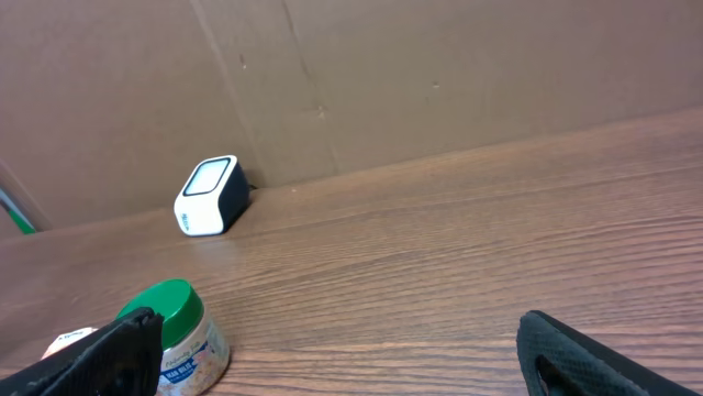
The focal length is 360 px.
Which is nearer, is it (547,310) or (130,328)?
(130,328)

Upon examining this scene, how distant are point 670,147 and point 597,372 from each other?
0.520 m

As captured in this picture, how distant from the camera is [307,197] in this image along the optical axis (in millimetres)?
603

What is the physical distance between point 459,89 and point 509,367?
0.418m

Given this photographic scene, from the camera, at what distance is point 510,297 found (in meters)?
0.307

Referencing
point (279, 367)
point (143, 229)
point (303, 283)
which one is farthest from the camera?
point (143, 229)

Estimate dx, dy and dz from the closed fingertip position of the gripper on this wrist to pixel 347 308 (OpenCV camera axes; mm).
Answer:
(0, 75, 255)

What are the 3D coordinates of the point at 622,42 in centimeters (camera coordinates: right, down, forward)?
(37.7, -21.2, 48.5)

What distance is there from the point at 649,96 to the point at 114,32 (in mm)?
850

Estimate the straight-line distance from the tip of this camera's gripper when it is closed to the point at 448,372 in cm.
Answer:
20.8

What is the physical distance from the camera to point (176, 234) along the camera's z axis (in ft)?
2.016

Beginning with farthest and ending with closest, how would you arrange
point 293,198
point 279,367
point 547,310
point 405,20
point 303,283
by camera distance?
point 293,198
point 405,20
point 303,283
point 279,367
point 547,310

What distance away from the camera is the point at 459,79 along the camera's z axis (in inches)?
21.41

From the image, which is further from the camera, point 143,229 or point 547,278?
point 143,229

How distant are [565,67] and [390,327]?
0.455m

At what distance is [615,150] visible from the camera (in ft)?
1.530

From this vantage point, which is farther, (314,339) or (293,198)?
(293,198)

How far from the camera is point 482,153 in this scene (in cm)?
56.4

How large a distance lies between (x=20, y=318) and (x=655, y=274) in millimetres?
764

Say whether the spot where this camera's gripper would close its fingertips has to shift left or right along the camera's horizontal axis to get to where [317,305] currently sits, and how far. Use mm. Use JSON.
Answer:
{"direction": "left", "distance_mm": 31}

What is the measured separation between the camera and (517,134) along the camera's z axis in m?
0.570

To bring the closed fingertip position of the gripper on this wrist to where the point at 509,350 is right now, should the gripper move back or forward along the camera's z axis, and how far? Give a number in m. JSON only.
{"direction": "forward", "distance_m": 0.170}

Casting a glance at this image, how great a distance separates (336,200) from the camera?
56.1 cm

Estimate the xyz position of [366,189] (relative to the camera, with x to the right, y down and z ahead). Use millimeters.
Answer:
(28, -11, 567)

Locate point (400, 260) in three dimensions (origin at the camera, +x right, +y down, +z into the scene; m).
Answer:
(0.057, 0.070, 0.393)

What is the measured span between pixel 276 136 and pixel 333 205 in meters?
0.185

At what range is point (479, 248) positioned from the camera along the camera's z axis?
0.373 meters
